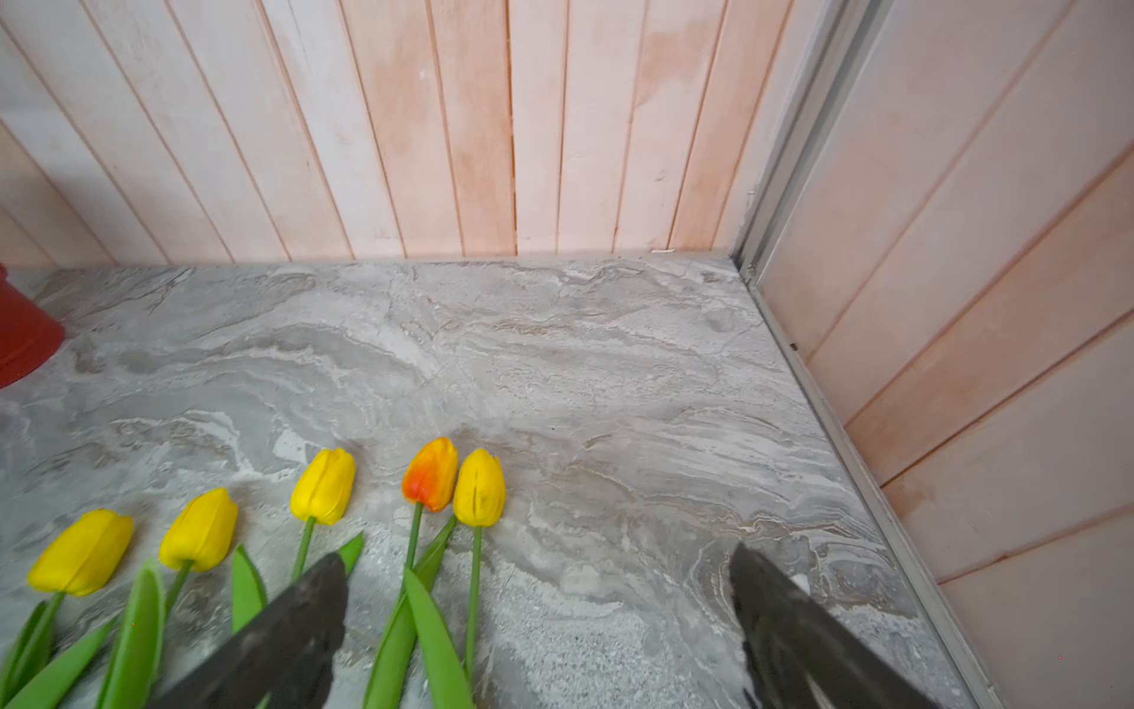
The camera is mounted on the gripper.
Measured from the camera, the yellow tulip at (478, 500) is 25.0 cm away.
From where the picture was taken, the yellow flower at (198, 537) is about 24.1 cm away.
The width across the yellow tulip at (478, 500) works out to 3.3 cm.
